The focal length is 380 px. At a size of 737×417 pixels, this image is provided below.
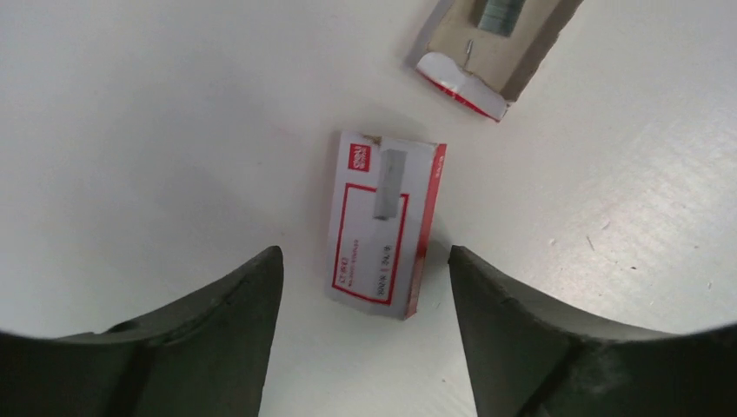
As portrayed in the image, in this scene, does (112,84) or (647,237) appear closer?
(647,237)

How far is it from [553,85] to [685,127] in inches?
1.85

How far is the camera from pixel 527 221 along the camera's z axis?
5.71 inches

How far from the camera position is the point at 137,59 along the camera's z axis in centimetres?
16.7

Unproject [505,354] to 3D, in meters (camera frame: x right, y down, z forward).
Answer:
(0.032, 0.034, 0.088)

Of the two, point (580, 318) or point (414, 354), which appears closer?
point (580, 318)

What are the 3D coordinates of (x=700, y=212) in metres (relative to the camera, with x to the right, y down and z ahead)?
(0.118, 0.000, 0.133)

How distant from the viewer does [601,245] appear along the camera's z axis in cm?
14.1

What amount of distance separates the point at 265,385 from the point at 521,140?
6.28 inches

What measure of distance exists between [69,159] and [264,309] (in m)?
0.143

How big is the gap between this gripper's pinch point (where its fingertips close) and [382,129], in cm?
5.1

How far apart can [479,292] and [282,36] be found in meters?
0.125

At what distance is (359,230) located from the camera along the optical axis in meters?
0.142

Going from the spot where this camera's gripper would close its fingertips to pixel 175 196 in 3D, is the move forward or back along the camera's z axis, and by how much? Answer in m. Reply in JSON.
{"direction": "forward", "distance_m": 0.025}

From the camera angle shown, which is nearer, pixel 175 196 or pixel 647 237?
pixel 647 237

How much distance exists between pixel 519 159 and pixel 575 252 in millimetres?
42

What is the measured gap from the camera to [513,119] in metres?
0.140

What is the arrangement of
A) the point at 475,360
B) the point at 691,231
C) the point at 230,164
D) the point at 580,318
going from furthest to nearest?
the point at 230,164 → the point at 691,231 → the point at 475,360 → the point at 580,318

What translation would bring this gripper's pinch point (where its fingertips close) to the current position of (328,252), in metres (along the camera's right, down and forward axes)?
(-0.015, -0.001, 0.001)

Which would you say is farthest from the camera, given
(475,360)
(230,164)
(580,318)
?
(230,164)

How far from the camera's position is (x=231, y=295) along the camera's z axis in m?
0.094

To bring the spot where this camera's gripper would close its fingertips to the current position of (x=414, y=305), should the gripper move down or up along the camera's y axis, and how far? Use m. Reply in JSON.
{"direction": "down", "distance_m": 0.020}

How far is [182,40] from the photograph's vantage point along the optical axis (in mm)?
162

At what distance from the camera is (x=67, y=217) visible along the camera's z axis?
0.188 metres

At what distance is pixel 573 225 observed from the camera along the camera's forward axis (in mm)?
142

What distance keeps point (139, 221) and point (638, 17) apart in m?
0.223

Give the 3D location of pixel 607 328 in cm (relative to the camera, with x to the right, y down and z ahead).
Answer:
(4.3, 2.2, 6.8)
